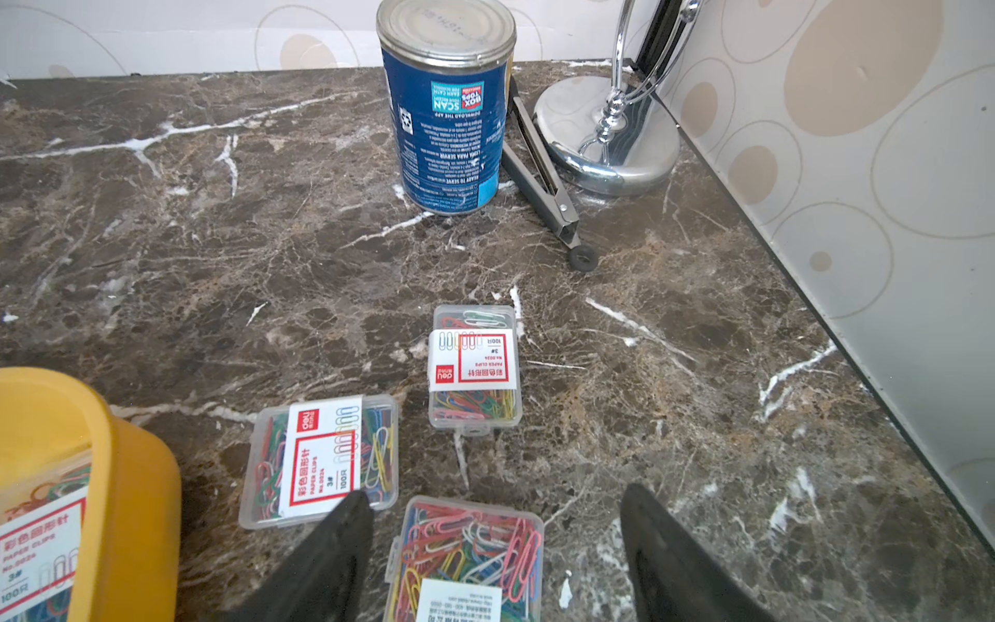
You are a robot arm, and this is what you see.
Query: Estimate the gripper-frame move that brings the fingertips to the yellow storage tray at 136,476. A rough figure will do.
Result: Move 14 centimeters left, 3 centimeters down and 3 centimeters forward.
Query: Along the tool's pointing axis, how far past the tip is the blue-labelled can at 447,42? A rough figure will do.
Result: Looks like 18 centimeters.
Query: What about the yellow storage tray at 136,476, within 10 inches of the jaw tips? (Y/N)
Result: Y
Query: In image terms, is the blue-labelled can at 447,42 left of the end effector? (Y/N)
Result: Y
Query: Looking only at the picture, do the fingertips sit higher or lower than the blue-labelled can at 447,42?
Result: The fingertips are lower in the picture.
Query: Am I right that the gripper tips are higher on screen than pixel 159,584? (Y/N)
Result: Y.
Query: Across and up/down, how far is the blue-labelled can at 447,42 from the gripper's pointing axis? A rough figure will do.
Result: The sideways and vertical offset from the gripper's axis to the blue-labelled can at 447,42 is 3 centimeters left and 13 centimeters up.
